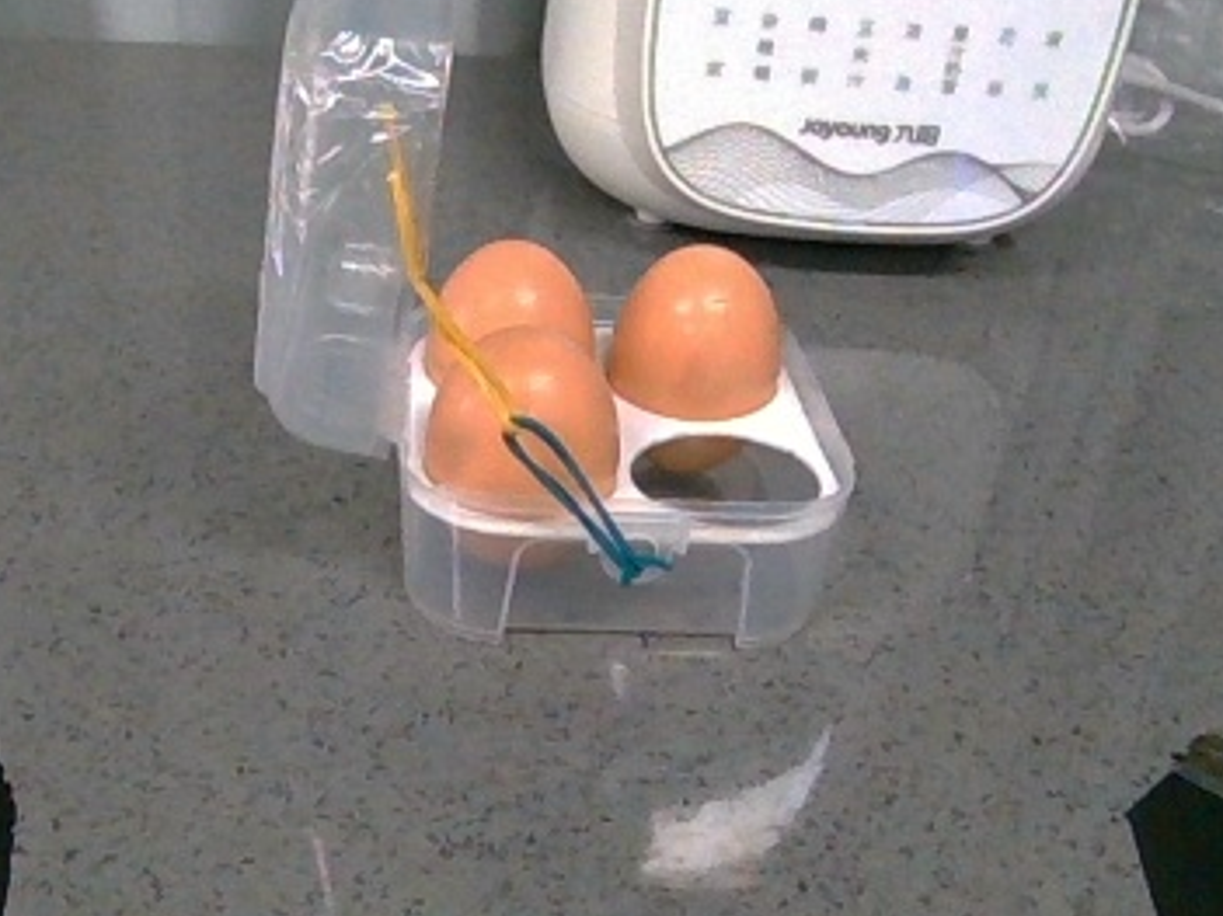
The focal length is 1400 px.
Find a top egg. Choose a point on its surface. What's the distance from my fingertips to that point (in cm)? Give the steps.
Where the fingertips would meet: pixel (573, 788), depth ≈ 10.2 cm
Top egg: pixel (698, 332), depth ≈ 32.9 cm
Forward = object depth - fingertip depth = 32.9 - 10.2 = 22.7 cm
Right of the fingertips ≈ 4.9 cm
Down from the fingertips ≈ -6.0 cm
Distance = √(forward² + right² + down²) = √(22.7² + 4.9² + (-6.0)²) = 24.0 cm
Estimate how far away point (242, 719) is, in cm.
28.4
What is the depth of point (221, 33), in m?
0.72
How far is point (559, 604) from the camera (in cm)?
30.6
